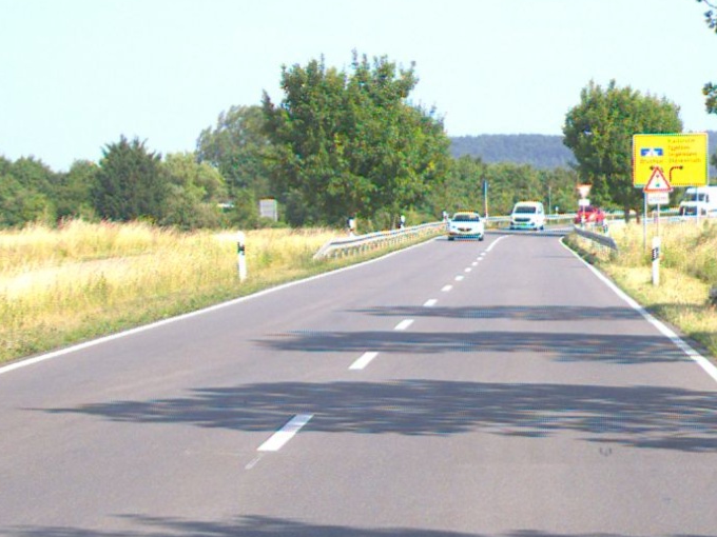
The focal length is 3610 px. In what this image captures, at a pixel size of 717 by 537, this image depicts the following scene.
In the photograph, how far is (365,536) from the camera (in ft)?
54.7

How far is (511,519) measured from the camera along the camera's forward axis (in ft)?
57.6

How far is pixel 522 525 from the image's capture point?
56.4 feet

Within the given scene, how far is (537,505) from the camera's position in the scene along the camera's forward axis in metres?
18.2
